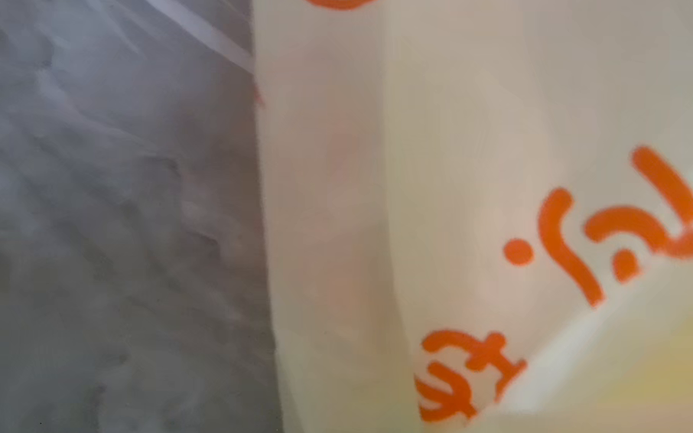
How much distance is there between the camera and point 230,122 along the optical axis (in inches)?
4.99

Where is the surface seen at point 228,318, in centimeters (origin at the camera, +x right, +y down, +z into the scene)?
(-2.6, 2.1, 12.4)

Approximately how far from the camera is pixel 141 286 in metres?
0.12

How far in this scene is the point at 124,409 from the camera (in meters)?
0.12

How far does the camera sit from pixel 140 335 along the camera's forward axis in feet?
0.39

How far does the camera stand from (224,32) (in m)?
0.13

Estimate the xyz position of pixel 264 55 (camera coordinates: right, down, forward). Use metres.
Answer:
(-0.019, -0.037, 0.129)

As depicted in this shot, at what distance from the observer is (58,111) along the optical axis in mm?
116

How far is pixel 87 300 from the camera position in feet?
0.38

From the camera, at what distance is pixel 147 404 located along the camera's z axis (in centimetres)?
11.8

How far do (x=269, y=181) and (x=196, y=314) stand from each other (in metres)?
0.03

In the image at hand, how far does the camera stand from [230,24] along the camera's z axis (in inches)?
5.04

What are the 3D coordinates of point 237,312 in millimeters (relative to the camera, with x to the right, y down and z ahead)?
(-24, 20, 125)
